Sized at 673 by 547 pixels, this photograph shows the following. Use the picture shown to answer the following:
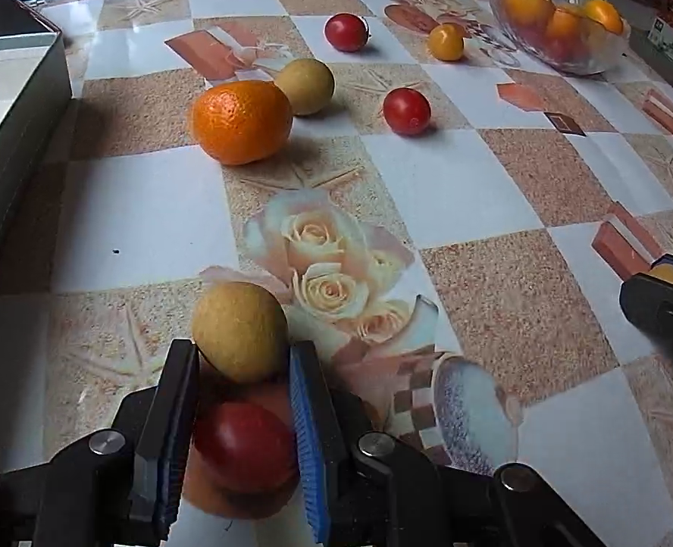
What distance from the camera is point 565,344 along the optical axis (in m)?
0.154

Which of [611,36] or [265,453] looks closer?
[265,453]

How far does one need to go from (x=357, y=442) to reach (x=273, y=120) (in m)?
0.118

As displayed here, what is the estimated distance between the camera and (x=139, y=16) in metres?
0.252

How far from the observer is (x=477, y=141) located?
0.712 feet

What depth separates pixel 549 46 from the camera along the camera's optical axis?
28.3 cm

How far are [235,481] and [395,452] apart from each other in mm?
44

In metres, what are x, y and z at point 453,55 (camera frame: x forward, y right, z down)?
(0.260, 0.077, -0.130)

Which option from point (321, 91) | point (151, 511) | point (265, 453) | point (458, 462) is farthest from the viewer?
point (321, 91)

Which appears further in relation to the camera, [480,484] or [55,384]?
[55,384]

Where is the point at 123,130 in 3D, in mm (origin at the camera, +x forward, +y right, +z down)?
(182, -92, -62)

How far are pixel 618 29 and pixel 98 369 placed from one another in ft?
1.322

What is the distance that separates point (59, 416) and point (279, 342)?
6.5 cm

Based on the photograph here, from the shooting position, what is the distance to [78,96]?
19.2cm

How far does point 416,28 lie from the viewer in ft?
0.963

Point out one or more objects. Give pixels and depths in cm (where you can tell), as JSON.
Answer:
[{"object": "small yellow fruit", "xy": [446, 42], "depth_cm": 25.5}, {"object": "clear glass bowl", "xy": [584, 68]}, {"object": "table", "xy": [467, 173], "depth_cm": 20.0}]

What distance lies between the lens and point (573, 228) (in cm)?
19.2

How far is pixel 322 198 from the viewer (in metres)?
0.176
